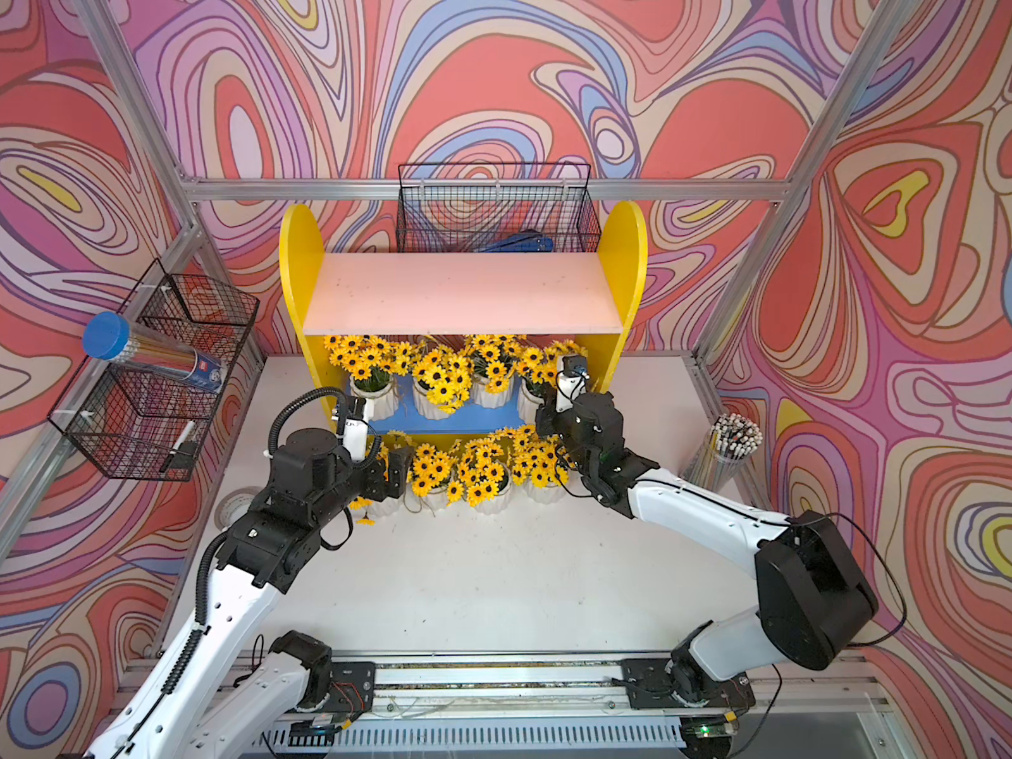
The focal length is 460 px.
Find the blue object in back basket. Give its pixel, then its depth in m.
(529, 241), 0.903 m
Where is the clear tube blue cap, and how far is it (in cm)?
(108, 336), 64.0 cm
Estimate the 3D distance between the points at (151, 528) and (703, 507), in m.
0.90
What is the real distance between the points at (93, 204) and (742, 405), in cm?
132.6
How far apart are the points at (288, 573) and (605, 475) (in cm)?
42.2
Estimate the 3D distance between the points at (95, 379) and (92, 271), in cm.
18.0
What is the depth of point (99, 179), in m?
0.72
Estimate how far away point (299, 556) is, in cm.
49.5
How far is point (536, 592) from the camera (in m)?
0.84
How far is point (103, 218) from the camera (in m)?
0.73
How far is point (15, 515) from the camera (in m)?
0.55
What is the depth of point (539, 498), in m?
0.94
